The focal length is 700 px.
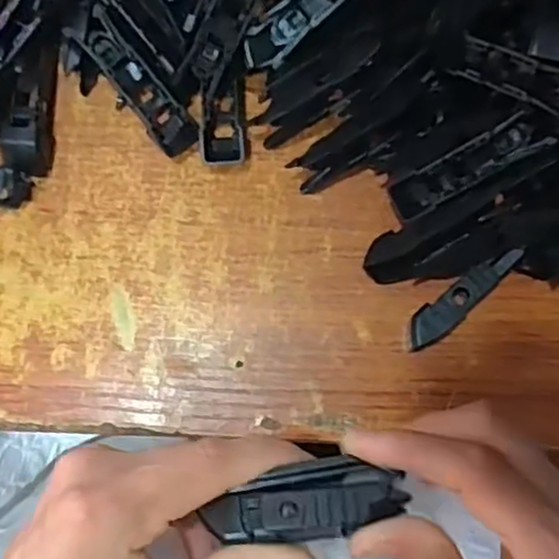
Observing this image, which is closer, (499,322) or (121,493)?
(121,493)

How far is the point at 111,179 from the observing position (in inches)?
12.83

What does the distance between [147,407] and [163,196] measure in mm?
96

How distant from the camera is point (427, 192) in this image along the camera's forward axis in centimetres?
30.6

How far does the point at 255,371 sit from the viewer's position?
1.021ft

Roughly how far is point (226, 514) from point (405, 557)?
0.06m

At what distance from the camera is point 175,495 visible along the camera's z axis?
206 millimetres

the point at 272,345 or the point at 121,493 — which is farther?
the point at 272,345

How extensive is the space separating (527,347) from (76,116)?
229 mm

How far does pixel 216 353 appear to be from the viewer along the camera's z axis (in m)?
0.31

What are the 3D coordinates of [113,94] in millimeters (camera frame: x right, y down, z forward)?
(-75, -82, 331)

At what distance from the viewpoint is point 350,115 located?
0.32 metres

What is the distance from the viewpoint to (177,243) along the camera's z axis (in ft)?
1.05

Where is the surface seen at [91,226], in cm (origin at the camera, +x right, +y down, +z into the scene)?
(-8.4, -2.2, 32.2)

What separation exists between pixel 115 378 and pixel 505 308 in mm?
178

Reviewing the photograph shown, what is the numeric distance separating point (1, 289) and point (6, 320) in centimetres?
1.4

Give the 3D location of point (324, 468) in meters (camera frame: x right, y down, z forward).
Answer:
(0.014, 0.061, 0.219)

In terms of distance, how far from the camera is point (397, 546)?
0.21m

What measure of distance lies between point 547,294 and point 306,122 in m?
0.13

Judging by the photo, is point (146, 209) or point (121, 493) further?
point (146, 209)

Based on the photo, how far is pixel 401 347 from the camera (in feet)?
1.02
